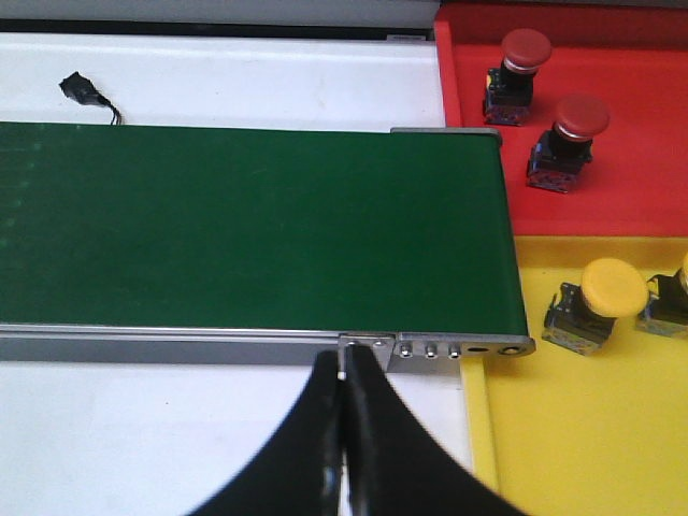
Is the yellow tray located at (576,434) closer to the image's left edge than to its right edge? no
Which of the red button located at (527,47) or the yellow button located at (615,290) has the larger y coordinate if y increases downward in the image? the yellow button
